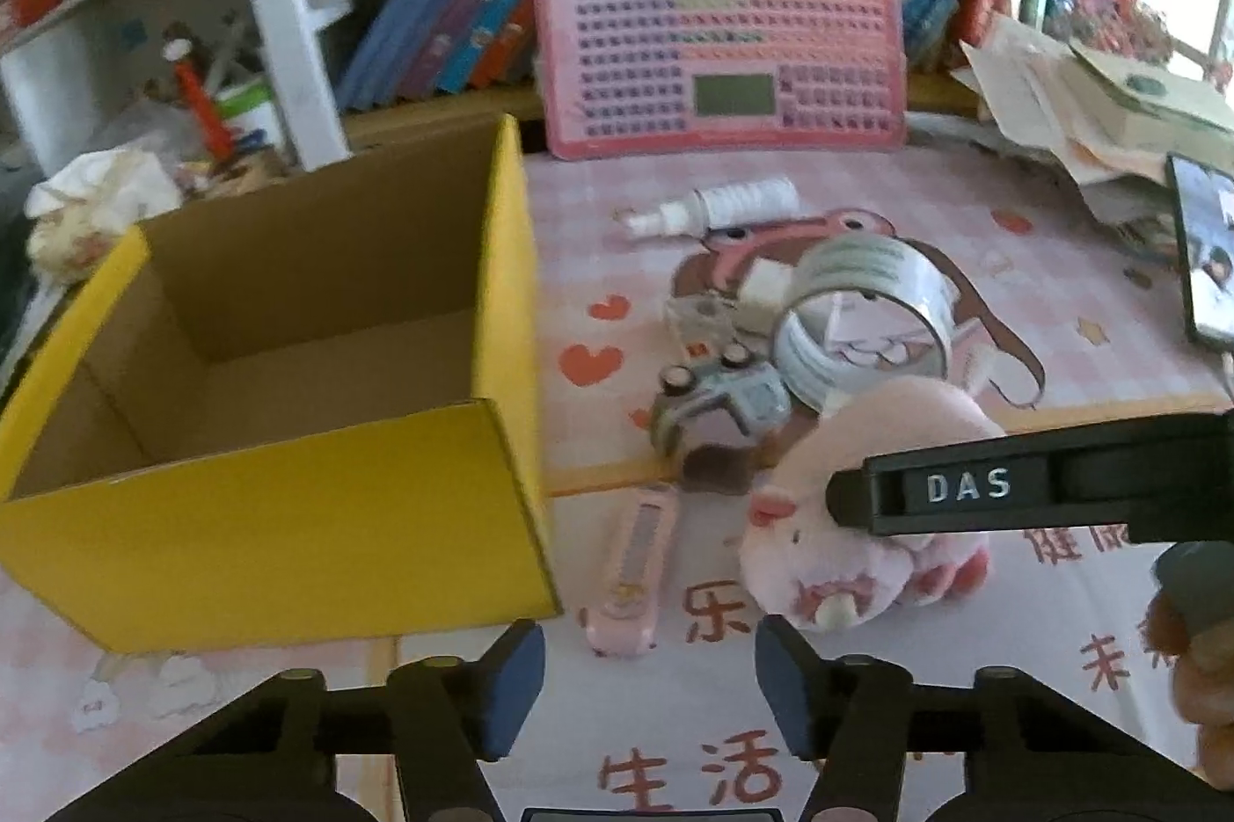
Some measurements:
[request] Which vertical rule-of-thirds line is the pink plush pig nearer to: left or right?
(A) left
(B) right
[reply] (B)
[request] If this photo were rotated 180 degrees, would the pink plush pig end up left of centre?
(A) no
(B) yes
[reply] (B)
[request] To get the pink plush pig sharp after focusing on the pink keyboard toy, would the focus have to move farther out?
(A) yes
(B) no
[reply] (B)
